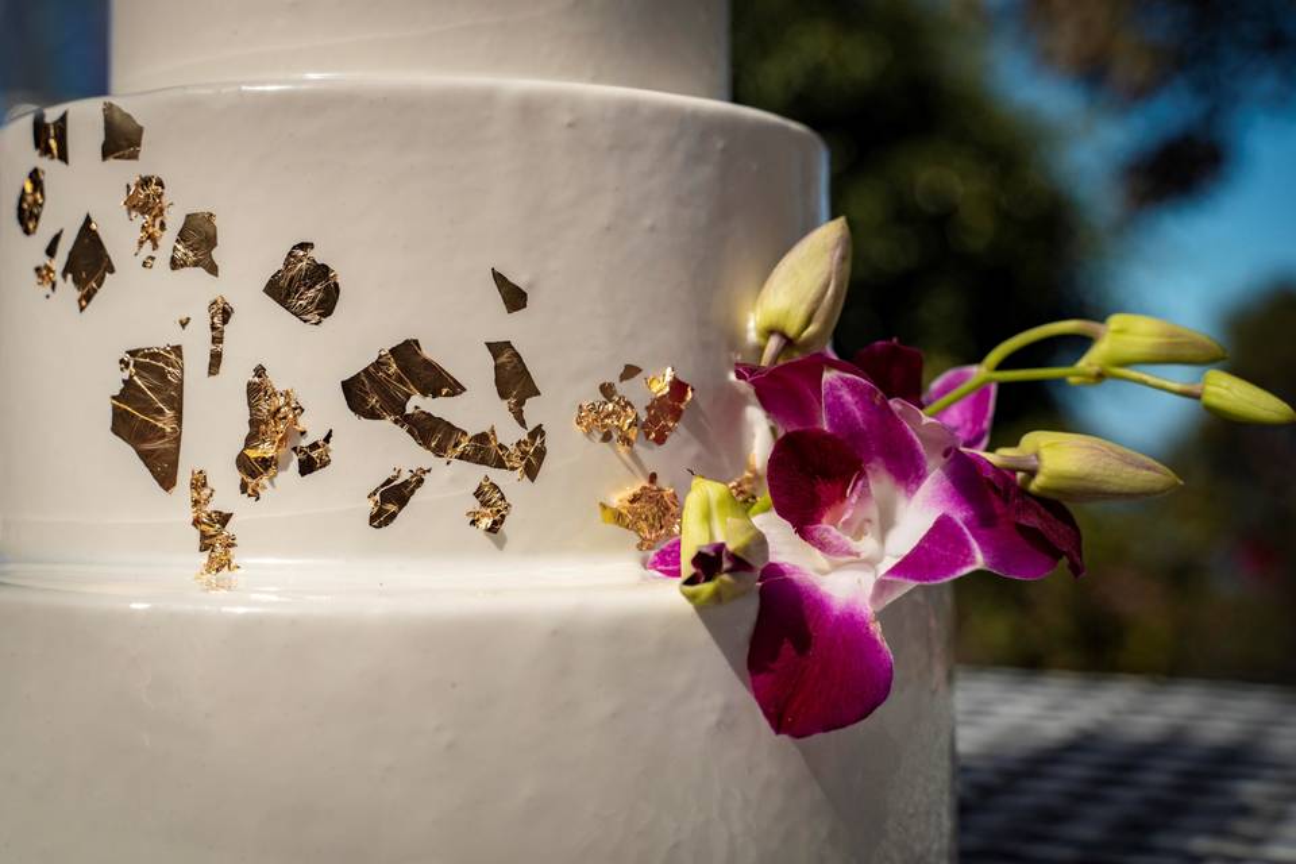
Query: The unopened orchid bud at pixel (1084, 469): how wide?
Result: 10 mm
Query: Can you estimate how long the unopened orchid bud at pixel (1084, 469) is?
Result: 29 mm
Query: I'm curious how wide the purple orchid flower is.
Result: 60 mm
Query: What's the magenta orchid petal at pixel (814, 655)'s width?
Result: 21 mm
